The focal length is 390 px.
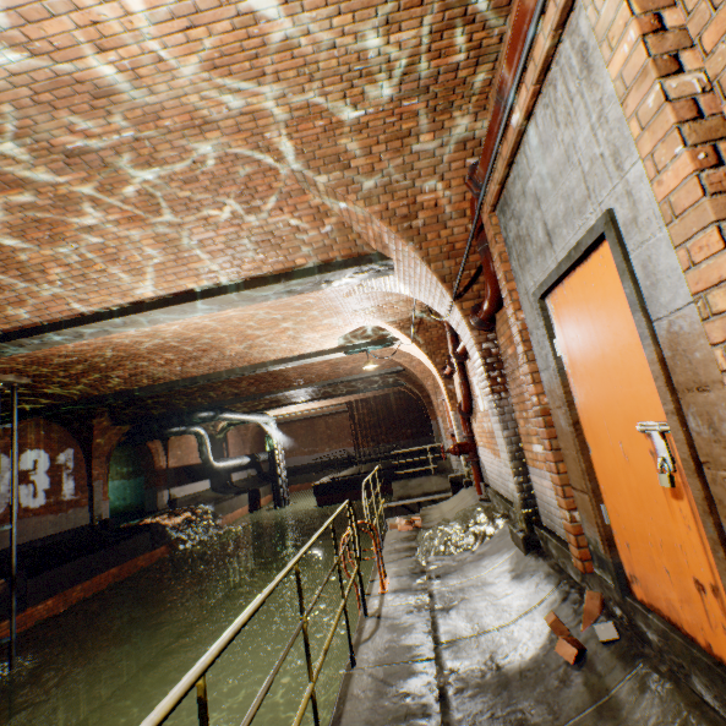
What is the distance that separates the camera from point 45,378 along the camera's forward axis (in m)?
9.55

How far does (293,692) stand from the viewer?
1277 centimetres

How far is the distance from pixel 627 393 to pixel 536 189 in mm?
1511

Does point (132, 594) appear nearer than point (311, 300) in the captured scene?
No

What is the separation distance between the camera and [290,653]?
15174 mm

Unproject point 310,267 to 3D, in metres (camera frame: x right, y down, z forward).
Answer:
(-0.73, -1.33, 5.41)

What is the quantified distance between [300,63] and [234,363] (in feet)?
27.3

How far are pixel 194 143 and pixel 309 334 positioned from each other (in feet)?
20.4

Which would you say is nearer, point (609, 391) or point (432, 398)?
point (609, 391)

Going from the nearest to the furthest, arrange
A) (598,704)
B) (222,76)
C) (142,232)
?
(598,704), (222,76), (142,232)

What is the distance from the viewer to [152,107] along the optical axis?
2.99 m

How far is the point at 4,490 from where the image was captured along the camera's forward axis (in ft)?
41.6

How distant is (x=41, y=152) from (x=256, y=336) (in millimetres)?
5991

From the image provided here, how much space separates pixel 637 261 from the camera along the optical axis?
1.81m

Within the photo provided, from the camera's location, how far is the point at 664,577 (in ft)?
7.17

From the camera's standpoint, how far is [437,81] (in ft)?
10.5

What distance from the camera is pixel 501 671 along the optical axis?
2997 mm

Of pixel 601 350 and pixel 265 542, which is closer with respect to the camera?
pixel 601 350

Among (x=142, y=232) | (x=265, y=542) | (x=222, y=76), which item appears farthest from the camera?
(x=265, y=542)

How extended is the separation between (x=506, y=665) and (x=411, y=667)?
898 mm

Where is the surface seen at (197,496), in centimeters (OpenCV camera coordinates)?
(-951, 764, 2291)

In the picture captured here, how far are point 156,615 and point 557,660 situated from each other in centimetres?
1699

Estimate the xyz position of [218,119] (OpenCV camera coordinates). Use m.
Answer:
(-1.20, -2.02, 3.20)
